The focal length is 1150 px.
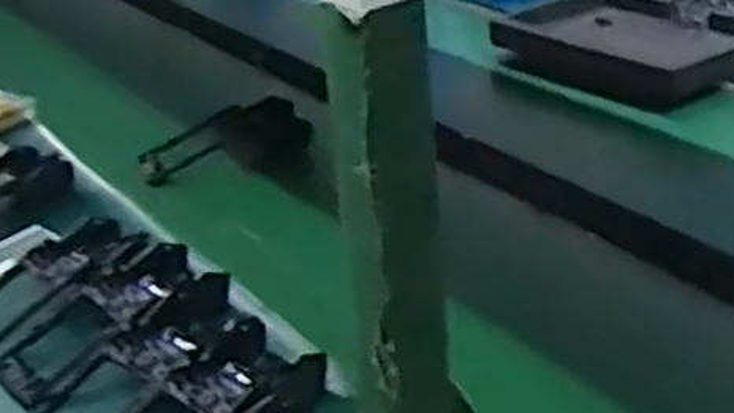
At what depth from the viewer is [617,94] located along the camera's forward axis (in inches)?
52.96

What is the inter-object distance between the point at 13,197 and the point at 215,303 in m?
0.344

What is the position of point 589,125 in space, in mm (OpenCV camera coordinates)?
(267, -97, 1380)

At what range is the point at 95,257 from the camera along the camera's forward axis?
37.93 inches

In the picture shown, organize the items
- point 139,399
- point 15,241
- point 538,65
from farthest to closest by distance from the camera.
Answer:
point 538,65 > point 15,241 > point 139,399

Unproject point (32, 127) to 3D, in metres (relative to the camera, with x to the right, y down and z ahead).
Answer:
(-0.378, -0.089, 1.301)

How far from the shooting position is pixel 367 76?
0.581 meters

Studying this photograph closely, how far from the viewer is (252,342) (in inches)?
32.98

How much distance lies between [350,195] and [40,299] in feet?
1.377

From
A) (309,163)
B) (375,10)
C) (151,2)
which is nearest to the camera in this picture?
(375,10)

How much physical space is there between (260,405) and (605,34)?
87.9 centimetres

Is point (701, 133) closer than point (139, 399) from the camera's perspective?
No

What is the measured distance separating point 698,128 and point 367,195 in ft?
2.525

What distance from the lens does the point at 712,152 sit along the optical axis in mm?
1268

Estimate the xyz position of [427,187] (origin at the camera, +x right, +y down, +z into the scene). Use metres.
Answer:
(0.033, -0.010, 0.624)

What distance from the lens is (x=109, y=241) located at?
97.5cm

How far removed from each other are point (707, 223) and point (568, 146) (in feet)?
0.626

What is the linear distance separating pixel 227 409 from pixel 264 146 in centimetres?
50.7

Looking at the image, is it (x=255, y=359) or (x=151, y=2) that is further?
(x=151, y=2)

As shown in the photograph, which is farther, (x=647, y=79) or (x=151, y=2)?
(x=151, y=2)

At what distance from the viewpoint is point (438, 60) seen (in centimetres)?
142.9

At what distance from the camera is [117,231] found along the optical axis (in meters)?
0.990

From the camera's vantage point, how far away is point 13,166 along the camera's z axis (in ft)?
3.887
